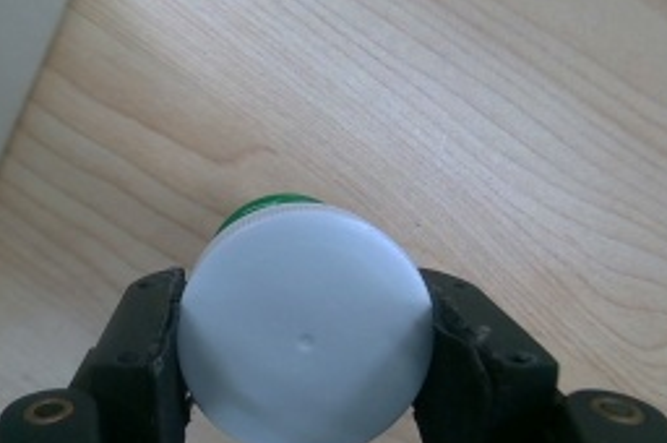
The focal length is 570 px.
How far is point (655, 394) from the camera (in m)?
0.191
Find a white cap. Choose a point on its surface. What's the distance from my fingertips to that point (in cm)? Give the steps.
Where the fingertips would meet: at (296, 316), depth ≈ 11.2 cm
White cap: at (303, 345), depth ≈ 8.6 cm
Ahead = object depth − fingertip depth = 8.6 − 11.2 = -2.6 cm
Right of the fingertips ≈ -0.1 cm
Down from the fingertips ≈ 0.3 cm
Straight-line distance = √(ahead² + right² + down²) = √((-2.6)² + (-0.1)² + 0.3²) = 2.6 cm
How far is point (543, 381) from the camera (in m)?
0.070
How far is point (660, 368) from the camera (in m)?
0.189
